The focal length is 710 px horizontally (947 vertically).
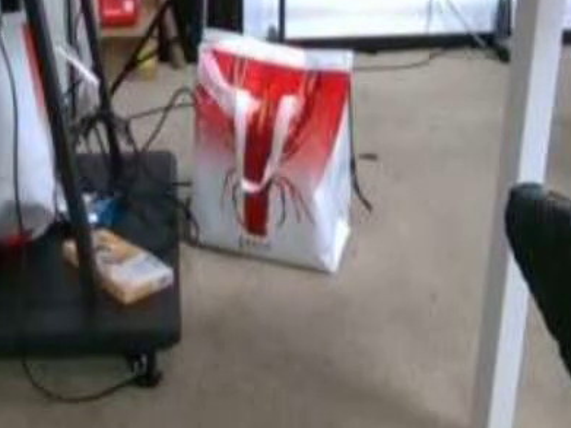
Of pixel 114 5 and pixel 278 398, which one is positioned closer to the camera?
pixel 278 398

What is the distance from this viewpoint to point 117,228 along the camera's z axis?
123.9cm

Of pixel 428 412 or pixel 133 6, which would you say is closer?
pixel 428 412

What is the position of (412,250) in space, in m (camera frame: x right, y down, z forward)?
(0.240, 0.052, 1.460)

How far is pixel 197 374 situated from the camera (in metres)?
1.058

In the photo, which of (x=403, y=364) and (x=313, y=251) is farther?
(x=313, y=251)

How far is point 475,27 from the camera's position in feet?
10.245

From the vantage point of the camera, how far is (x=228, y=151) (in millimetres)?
1329

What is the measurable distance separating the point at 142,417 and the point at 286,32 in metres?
2.178

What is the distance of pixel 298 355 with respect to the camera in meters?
1.122

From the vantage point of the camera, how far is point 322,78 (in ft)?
4.192

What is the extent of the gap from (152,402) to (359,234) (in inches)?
24.80

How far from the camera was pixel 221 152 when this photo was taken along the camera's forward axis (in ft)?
4.398

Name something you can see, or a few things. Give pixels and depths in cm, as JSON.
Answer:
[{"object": "black cart", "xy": [34, 281], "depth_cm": 108.8}]

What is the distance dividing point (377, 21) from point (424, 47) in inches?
8.58

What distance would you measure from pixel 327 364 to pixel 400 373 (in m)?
0.104

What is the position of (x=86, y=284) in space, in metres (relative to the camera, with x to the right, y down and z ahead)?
(-0.295, 0.080, 1.033)

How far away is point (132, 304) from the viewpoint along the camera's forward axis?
104.3 centimetres
